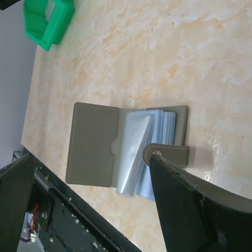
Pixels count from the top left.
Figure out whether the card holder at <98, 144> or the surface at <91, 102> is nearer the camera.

card holder at <98, 144>

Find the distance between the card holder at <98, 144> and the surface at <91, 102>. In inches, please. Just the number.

4.8

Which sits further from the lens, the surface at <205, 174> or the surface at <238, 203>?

surface at <205, 174>

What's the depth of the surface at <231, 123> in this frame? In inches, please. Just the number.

8.1

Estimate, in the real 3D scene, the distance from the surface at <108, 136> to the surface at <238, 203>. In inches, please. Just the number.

8.9

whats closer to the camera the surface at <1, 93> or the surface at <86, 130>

surface at <86, 130>

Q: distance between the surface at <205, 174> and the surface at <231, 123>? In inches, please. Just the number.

2.0

